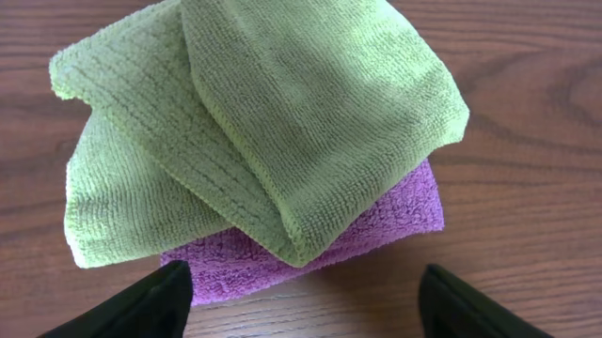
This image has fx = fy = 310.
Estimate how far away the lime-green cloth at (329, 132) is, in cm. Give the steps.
Real span ≈ 17.8 cm
Edge pixels: (83, 133), (463, 132)
Span in the image = √((463 − 83)² + (133 − 132)²) = 380 px
Distance = focal length × real span / span in the image = 310 × 17.8 / 380 = 14.5 cm
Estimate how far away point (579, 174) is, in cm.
21.2
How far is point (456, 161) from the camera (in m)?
0.20
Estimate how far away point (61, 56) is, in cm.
12.9
